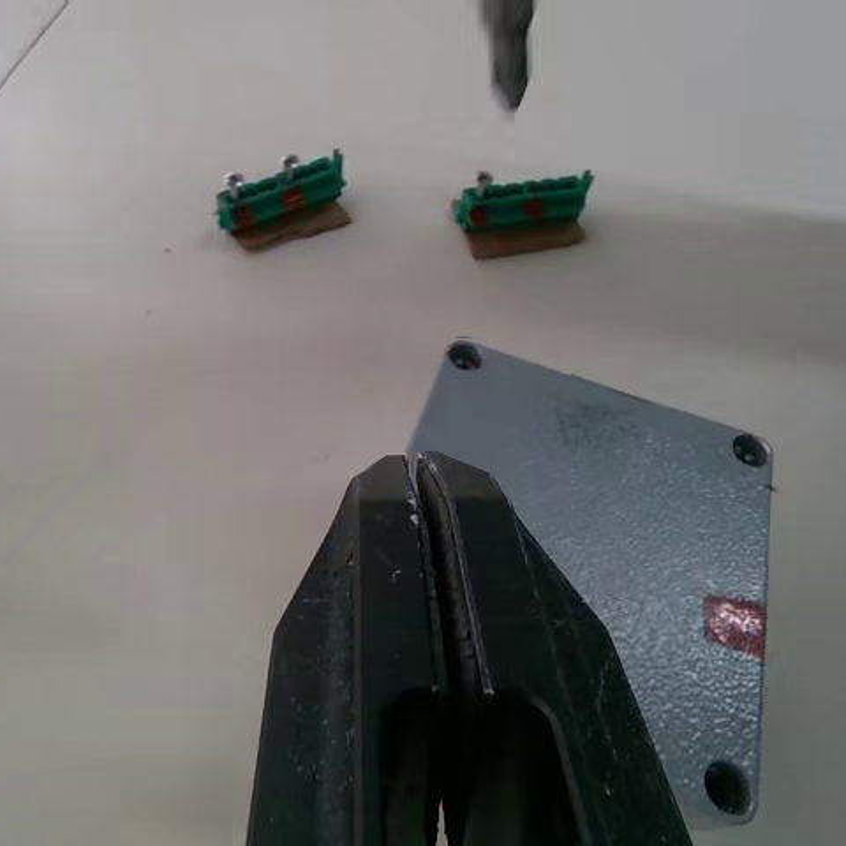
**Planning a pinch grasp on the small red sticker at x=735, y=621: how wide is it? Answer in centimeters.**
roughly 1.1 centimeters

